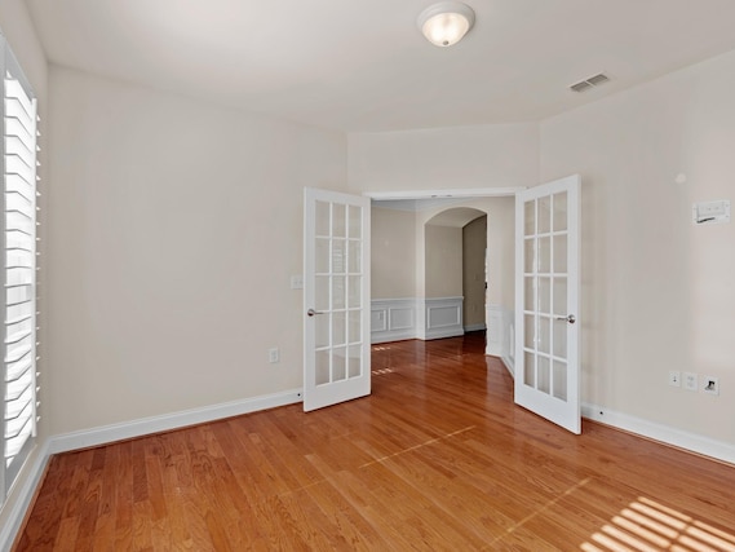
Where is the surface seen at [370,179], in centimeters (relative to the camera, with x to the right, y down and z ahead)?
(3, -100, 393)

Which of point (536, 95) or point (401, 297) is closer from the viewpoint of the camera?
point (536, 95)

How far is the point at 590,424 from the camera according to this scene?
307cm

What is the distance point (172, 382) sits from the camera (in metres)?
3.09

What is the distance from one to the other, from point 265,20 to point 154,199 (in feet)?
5.25

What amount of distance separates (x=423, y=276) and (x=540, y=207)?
12.5 feet

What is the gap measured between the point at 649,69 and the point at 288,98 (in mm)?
2680

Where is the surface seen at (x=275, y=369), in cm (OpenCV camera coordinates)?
(-84, 86, 356)

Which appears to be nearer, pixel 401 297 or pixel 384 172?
pixel 384 172

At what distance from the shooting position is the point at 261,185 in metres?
3.47

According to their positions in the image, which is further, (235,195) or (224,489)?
(235,195)

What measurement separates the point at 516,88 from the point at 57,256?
139 inches

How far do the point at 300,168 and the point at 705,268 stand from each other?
3316 mm

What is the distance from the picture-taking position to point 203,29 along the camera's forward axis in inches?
89.4

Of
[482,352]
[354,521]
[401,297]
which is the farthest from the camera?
[401,297]

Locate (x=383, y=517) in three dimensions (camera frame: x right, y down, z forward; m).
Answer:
(0.08, 1.23, 1.95)

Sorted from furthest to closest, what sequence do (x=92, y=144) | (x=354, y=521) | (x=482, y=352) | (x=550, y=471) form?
(x=482, y=352)
(x=92, y=144)
(x=550, y=471)
(x=354, y=521)

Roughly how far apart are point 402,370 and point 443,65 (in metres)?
3.49

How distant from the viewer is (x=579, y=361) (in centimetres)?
294

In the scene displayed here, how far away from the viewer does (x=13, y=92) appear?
1884mm

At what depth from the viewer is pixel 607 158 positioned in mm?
3051

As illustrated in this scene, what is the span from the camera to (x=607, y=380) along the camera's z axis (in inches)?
121

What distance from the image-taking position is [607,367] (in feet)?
10.0
